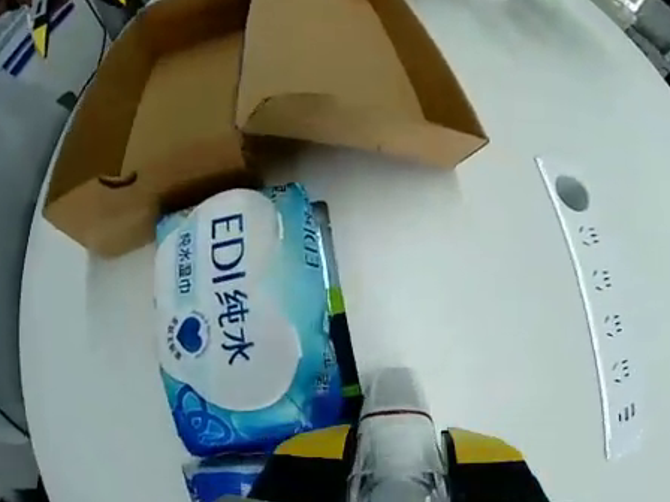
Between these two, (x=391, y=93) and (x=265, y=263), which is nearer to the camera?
(x=265, y=263)

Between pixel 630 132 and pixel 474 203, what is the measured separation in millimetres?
324

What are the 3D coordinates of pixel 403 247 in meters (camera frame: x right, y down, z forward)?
(0.047, -0.003, 0.216)

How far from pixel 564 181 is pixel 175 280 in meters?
0.317

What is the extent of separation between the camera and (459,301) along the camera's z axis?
0.659ft

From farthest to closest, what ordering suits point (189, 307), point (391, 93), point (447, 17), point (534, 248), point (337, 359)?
point (447, 17), point (391, 93), point (534, 248), point (337, 359), point (189, 307)

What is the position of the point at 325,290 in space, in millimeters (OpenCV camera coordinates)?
(-6, 23, 181)

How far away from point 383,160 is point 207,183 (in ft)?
0.443

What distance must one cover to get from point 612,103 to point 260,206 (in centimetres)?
49.1

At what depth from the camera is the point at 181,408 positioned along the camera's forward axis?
130 mm

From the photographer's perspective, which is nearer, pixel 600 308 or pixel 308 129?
pixel 308 129

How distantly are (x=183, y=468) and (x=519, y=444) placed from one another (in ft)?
0.727

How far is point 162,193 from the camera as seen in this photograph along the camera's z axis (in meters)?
0.172

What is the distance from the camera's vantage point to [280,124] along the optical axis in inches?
5.77

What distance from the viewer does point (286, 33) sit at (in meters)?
0.203

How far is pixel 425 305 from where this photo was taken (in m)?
0.201

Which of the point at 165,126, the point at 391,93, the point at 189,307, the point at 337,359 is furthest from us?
the point at 165,126

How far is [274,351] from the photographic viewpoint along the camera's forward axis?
5.12 inches

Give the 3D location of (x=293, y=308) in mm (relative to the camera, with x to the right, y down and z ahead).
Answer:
(-19, 26, 143)

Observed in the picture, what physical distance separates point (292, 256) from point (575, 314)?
0.216 meters

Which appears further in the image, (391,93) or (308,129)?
(391,93)

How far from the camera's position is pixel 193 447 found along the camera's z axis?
12.8 centimetres

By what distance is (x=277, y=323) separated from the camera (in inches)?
5.33
